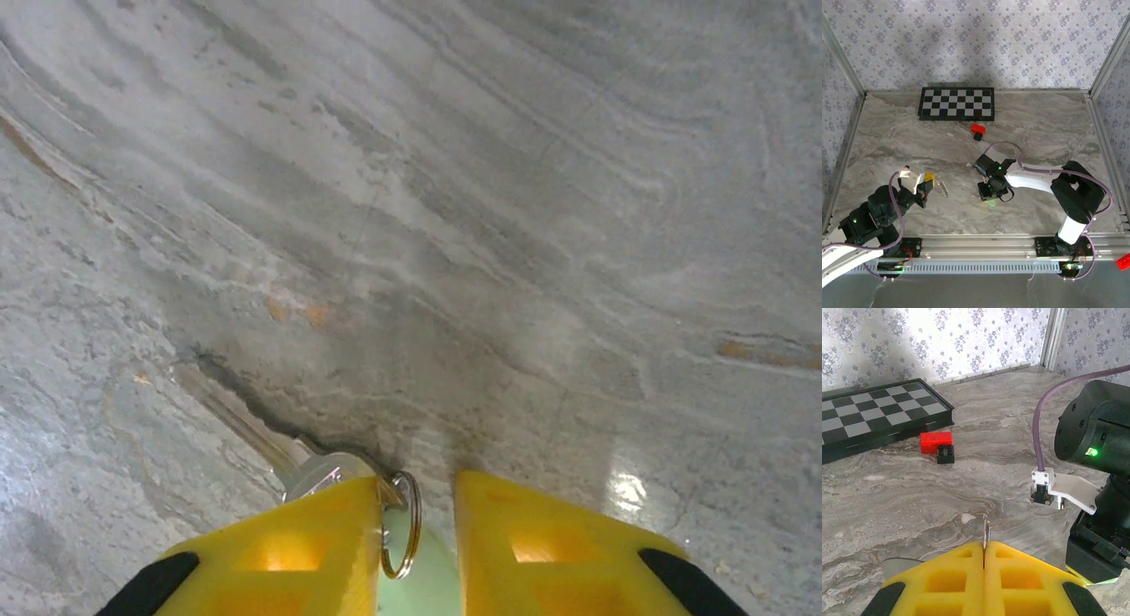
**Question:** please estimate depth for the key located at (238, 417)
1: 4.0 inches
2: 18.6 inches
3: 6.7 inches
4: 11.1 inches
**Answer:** 1

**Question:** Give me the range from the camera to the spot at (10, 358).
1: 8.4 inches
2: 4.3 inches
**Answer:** 2

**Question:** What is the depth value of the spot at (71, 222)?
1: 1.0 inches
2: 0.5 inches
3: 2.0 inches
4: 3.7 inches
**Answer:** 4

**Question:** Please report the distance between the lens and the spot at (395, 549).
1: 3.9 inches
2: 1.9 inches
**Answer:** 1

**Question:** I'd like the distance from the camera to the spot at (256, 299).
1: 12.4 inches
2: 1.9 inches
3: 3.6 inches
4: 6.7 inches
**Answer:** 3

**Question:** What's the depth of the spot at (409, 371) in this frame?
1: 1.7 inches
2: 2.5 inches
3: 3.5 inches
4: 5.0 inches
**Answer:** 3

